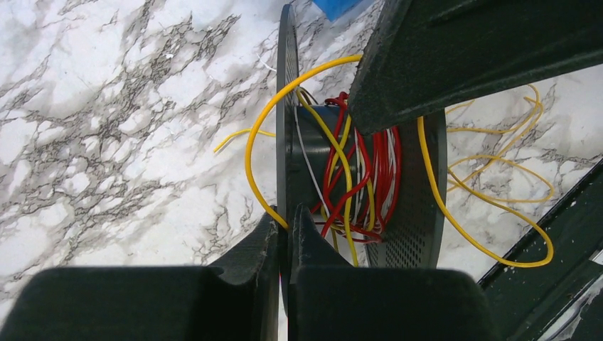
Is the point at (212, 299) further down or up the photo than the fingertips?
The point at (212, 299) is further down in the photo.
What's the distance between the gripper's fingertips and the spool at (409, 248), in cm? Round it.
6 centimeters, roughly.
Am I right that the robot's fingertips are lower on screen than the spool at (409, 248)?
No.
